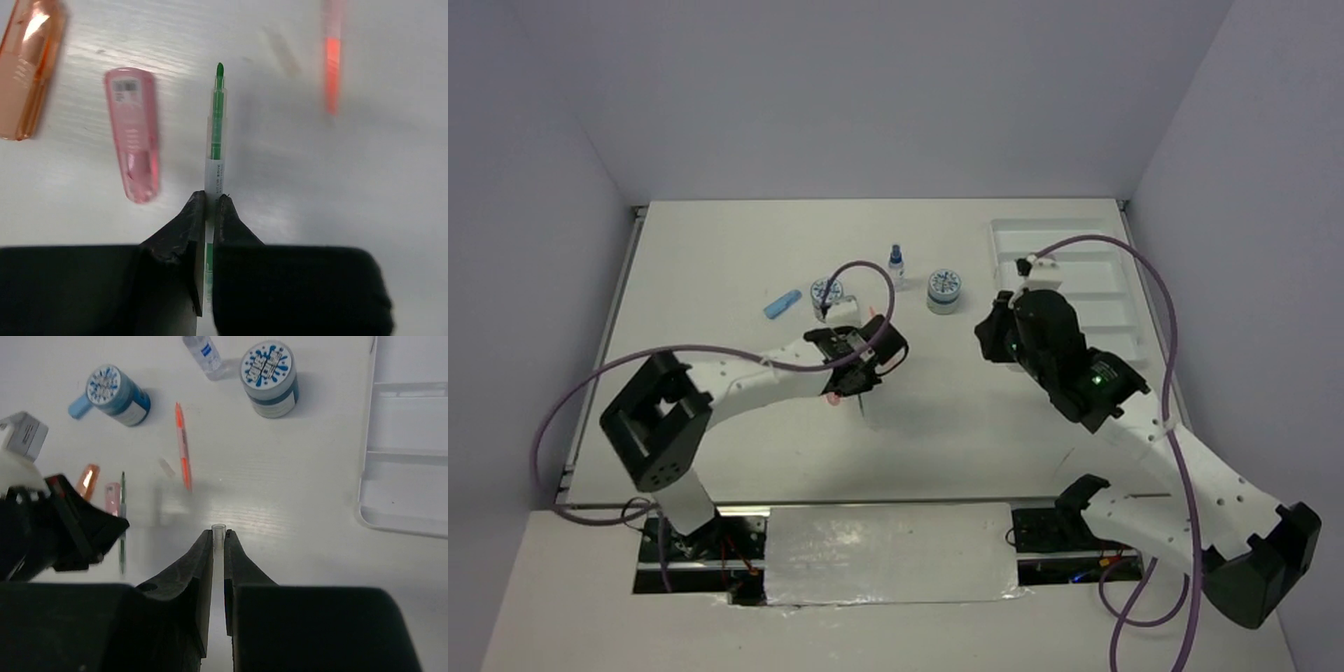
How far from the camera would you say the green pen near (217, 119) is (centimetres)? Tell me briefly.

12.7 cm.

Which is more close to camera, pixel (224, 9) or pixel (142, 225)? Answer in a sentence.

Pixel (224, 9) is closest.

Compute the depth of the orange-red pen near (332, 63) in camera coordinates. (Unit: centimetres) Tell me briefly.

Close to 17.5 cm.

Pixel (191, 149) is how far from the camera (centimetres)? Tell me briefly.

Looks like 18.5 cm.

